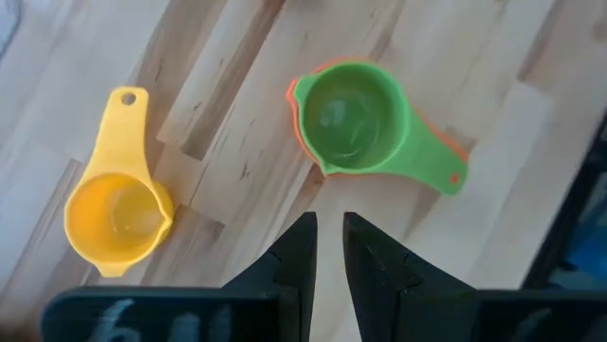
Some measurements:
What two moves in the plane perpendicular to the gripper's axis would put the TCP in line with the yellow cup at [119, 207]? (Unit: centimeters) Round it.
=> 17 centimeters to the left / 6 centimeters down.
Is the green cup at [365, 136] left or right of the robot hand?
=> Right.
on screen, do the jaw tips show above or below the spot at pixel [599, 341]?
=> Above.
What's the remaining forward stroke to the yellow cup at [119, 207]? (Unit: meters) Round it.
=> 0.13 meters.
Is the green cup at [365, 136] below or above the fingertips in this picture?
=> Above.
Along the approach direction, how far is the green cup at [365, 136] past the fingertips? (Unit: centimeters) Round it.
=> 16 centimeters.
